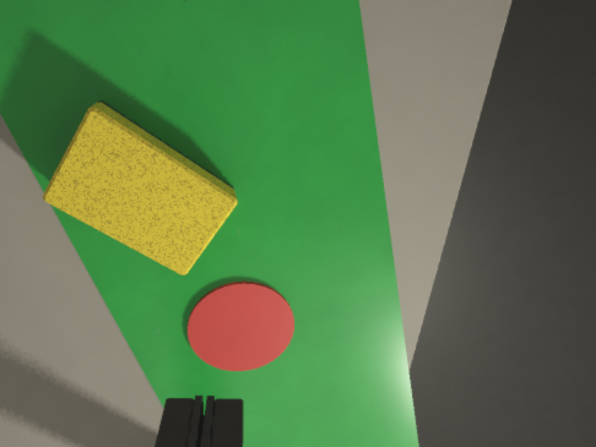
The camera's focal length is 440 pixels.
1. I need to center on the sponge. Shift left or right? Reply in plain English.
From what I can see, left.
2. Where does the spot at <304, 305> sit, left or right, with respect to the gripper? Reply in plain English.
The spot at <304, 305>? right.
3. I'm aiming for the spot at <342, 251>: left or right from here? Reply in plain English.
I'd say right.
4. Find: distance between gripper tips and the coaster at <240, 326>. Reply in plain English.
About 10in.
